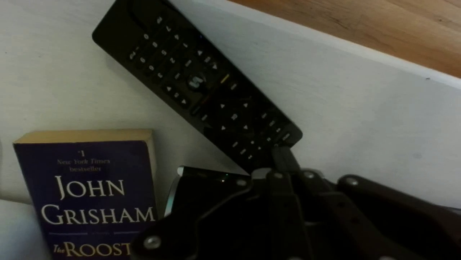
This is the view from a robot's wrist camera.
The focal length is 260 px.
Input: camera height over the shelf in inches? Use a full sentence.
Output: The lens's height over the shelf is 8.6 inches.
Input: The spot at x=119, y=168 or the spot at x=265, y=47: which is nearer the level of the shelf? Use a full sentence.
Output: Of the spot at x=119, y=168 and the spot at x=265, y=47, the spot at x=265, y=47 is lower.
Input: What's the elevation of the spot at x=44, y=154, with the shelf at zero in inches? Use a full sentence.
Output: Relative to the shelf, the height of the spot at x=44, y=154 is 1.2 inches.
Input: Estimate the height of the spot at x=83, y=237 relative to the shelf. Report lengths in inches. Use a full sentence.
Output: The spot at x=83, y=237 is 1.2 inches above the shelf.
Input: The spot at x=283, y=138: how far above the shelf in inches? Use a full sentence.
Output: Relative to the shelf, the height of the spot at x=283, y=138 is 1.1 inches.
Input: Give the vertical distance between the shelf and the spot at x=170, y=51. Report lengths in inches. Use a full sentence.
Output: The spot at x=170, y=51 is 1.1 inches above the shelf.
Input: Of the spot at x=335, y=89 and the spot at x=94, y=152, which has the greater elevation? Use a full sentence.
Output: The one that's higher is the spot at x=94, y=152.
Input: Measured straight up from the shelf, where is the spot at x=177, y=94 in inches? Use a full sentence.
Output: The spot at x=177, y=94 is 1.1 inches above the shelf.
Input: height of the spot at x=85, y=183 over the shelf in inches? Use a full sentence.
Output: Relative to the shelf, the height of the spot at x=85, y=183 is 1.2 inches.
